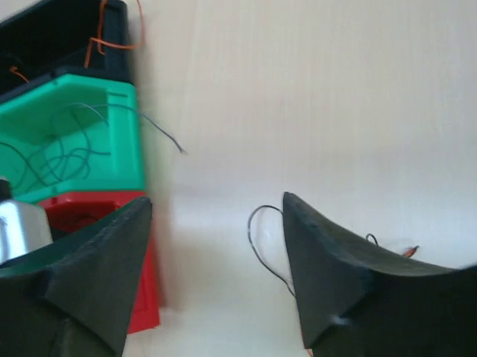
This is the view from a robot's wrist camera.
Query: Would you say the green box at pixel (52, 129) is left or right of the gripper? Return JSON.
Result: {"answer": "left"}
Query: What's the sideways correction so the jaws line up with the red box at pixel (74, 210) (mm)? Return JSON. Use signs: + is right.
Result: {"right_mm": -128}
Query: How far to the side of the end effector does the black bin at pixel (42, 42) lie (mm)? Return JSON. Count right as positive.
Result: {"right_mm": -220}
Query: In the approach direction, what's the distance between the fingertips and the green box at pixel (52, 129) (mm)? Return JSON.
Result: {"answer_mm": 181}
Query: What forward advance puts the fingertips level with the red box at pixel (74, 210) (mm)? Return JSON.
Result: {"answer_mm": 69}
Query: Robot self-check: advance 100 mm in gripper direction; still short of the black bin at pixel (42, 42)? Return JSON.
Result: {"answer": true}
